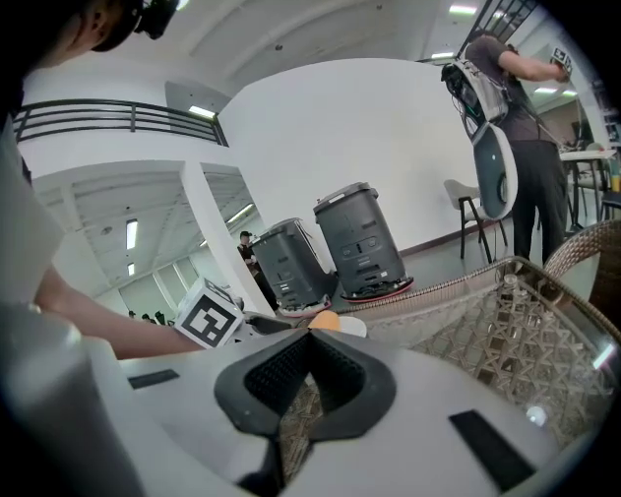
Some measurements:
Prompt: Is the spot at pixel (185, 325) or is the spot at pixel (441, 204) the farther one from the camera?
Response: The spot at pixel (441, 204)

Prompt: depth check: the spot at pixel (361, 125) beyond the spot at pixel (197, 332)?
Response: Yes

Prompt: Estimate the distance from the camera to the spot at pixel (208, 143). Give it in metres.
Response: Roughly 1.70 metres

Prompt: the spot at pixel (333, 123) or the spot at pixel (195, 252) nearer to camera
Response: The spot at pixel (333, 123)

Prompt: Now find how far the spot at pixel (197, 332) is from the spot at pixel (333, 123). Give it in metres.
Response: Roughly 2.23 metres

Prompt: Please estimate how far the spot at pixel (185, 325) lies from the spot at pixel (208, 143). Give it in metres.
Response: Roughly 2.67 metres

